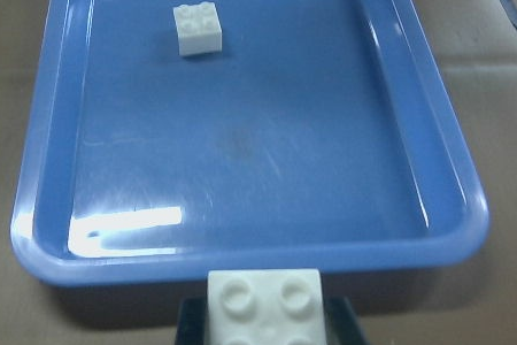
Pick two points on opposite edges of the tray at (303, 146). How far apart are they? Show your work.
Physical size ≈ 26.1 cm
Edge pixels: (34, 98), (439, 76)
Size in pixels = √((439 − 34)² + (98 − 76)²) = 406 px
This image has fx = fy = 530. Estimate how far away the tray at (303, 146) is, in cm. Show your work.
Distance from the camera = focal length × physical size ÷ size in pixels = 530 × 26.1 ÷ 406 = 34.1 cm
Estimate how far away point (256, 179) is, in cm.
34.0
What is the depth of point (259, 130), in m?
0.362
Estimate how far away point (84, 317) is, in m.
0.290
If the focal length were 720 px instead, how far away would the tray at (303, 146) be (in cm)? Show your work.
Distance from the camera = focal length × physical size ÷ size in pixels = 720 × 26.1 ÷ 406 = 46.3 cm
